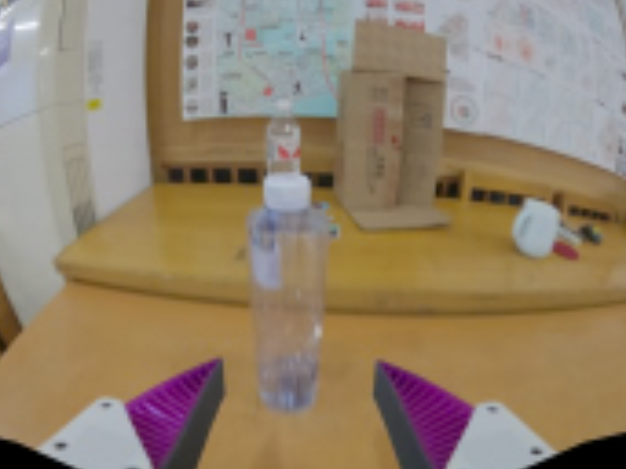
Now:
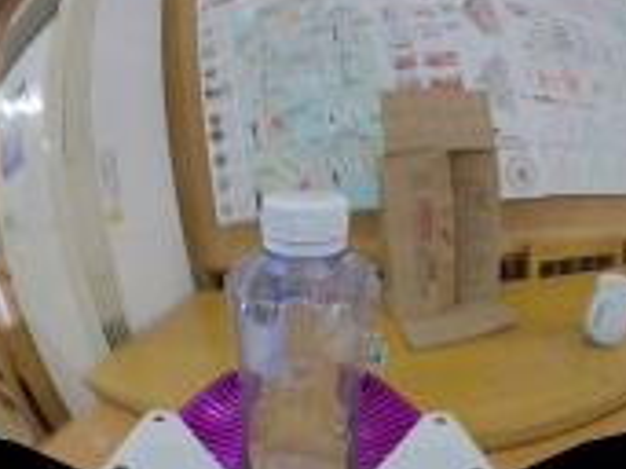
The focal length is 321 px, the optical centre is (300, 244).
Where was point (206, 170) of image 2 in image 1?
[177, 70]
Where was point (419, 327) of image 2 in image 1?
[365, 216]
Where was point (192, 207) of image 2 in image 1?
[156, 105]
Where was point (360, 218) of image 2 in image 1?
[318, 124]
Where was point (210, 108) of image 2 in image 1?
[189, 16]
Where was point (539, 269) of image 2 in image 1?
[471, 193]
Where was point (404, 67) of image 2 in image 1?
[375, 6]
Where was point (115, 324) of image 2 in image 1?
[83, 207]
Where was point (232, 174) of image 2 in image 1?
[201, 75]
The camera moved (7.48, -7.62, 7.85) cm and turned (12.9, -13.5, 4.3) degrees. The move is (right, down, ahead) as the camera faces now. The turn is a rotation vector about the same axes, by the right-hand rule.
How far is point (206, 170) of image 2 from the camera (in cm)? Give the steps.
In image 1: (177, 70)
Lens distortion: too large to triangulate
Depth ≈ 83.2 cm
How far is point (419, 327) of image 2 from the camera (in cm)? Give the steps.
In image 1: (365, 216)
Lens distortion: too large to triangulate
Depth ≈ 51.4 cm
